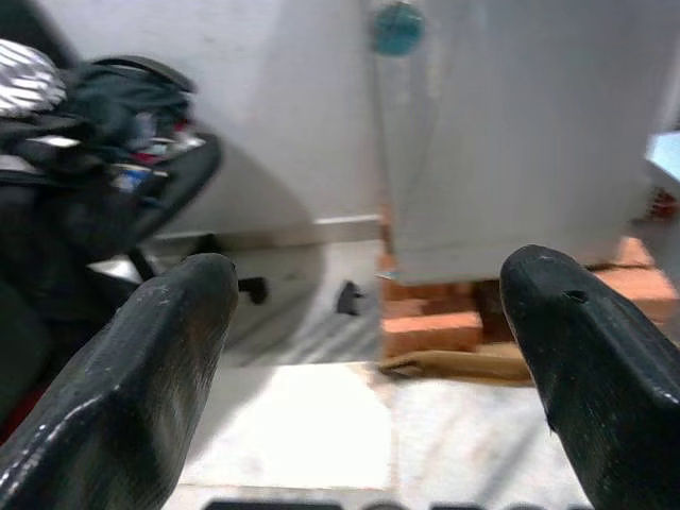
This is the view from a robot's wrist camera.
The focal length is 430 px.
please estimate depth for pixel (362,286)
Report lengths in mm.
1217 millimetres

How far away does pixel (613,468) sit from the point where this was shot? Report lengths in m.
0.065 metres

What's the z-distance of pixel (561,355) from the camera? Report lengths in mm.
76 millimetres

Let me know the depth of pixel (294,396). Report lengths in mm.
976 millimetres

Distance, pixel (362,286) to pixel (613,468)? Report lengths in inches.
45.4 inches

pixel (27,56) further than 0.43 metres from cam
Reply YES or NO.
YES

